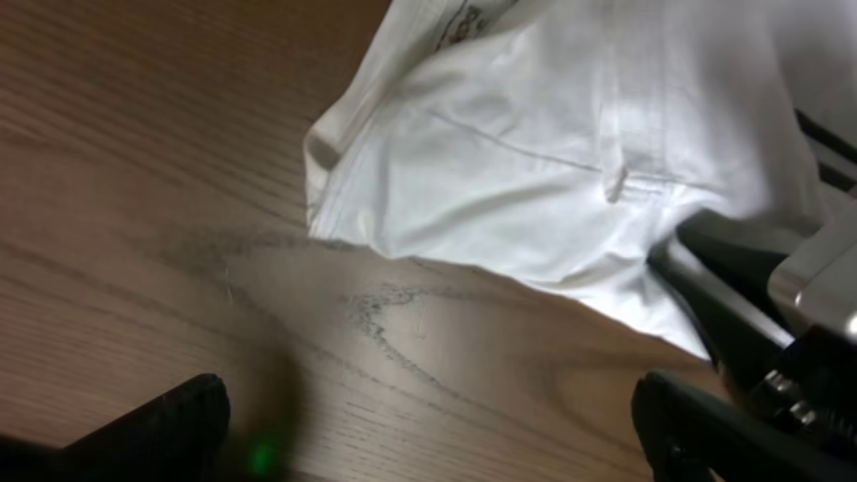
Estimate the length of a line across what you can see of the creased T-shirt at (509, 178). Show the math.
Physical span ~ 24.3 cm
Edges: (308, 178), (817, 178)
Apparent span = 817 - 308 = 509 px
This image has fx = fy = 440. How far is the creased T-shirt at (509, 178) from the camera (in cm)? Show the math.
Depth = focal length * physical span / apparent span = 440 * 24.3 / 509 = 21.0 cm
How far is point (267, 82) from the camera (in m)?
0.200
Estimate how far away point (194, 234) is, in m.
0.225
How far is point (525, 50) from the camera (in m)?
0.188
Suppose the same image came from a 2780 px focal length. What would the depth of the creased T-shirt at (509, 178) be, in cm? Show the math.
Depth = focal length * physical span / apparent span = 2780 * 24.3 / 509 = 132.7 cm
